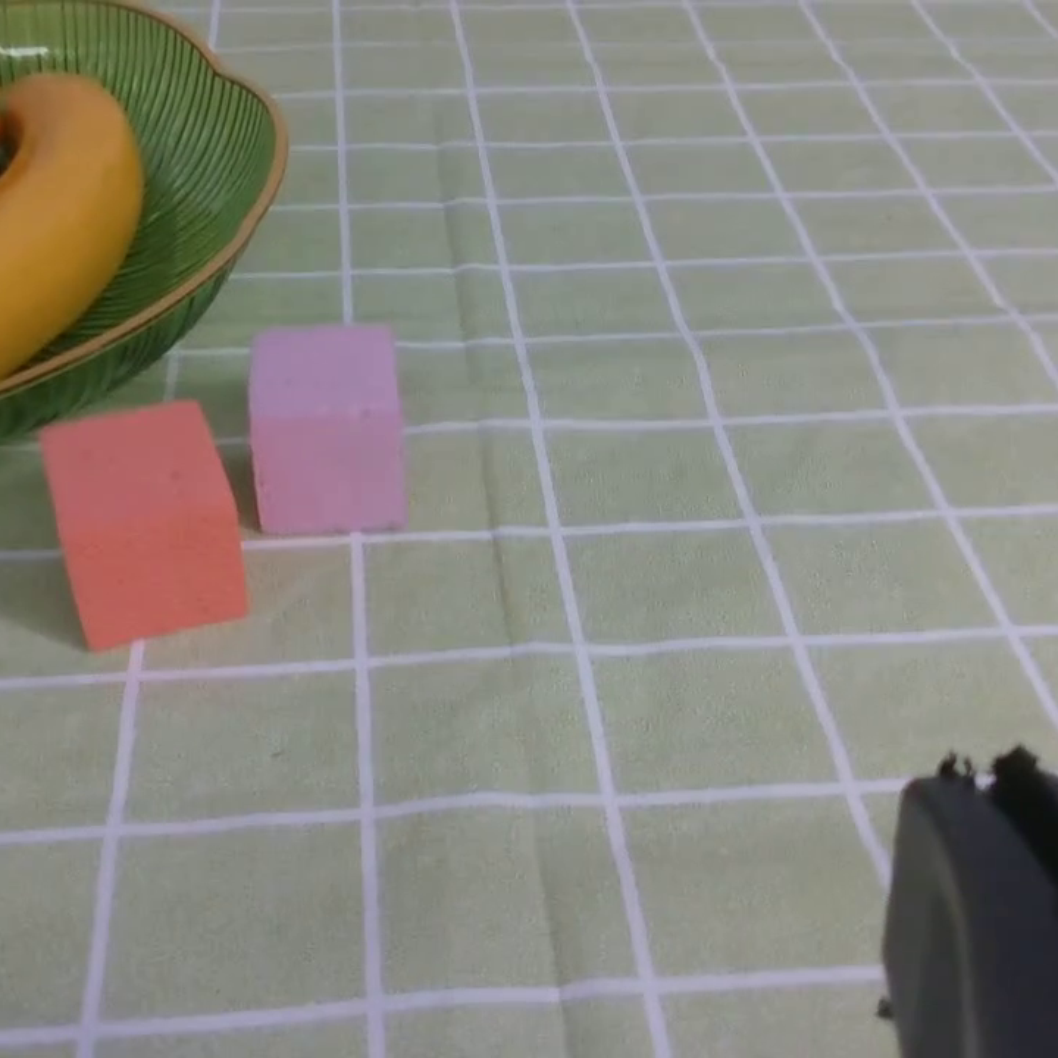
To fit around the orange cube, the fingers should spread 0.035m.
